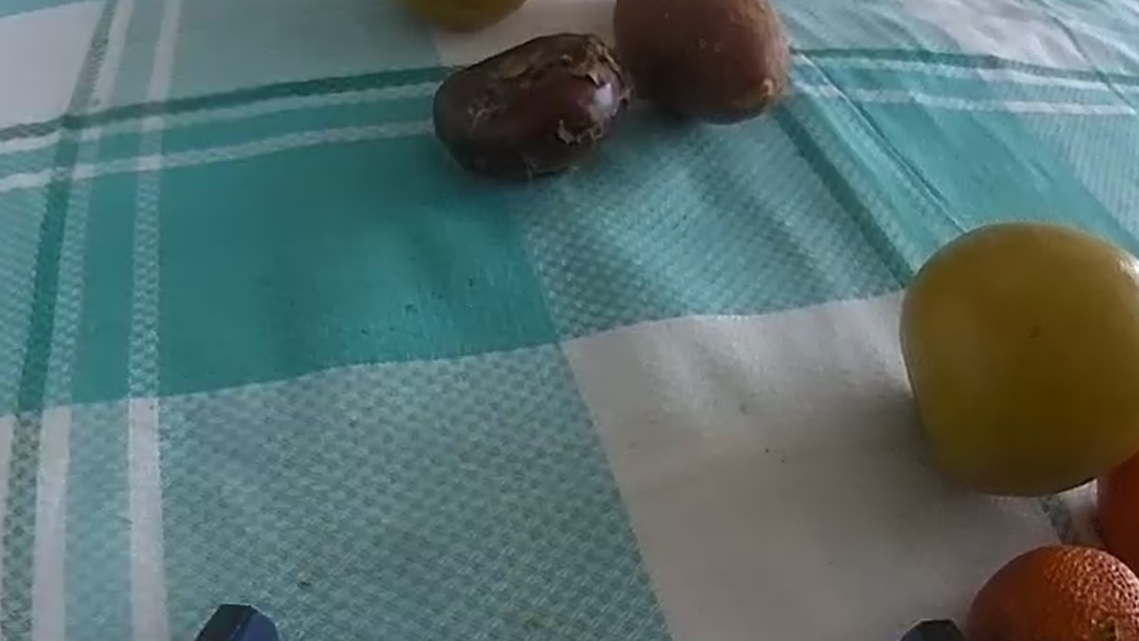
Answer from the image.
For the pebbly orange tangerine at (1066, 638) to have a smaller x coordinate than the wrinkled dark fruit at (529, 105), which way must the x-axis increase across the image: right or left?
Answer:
Left.
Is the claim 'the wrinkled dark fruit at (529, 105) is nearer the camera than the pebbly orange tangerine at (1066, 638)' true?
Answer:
No.
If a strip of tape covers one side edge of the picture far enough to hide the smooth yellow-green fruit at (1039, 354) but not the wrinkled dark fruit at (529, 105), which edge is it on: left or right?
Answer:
Right.
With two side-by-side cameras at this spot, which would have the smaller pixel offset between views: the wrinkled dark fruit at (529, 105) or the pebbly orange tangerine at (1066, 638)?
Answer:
The wrinkled dark fruit.
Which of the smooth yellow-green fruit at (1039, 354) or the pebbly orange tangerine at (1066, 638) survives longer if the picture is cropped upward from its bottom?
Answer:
The smooth yellow-green fruit.
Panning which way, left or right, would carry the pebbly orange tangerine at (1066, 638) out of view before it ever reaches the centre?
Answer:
Left.
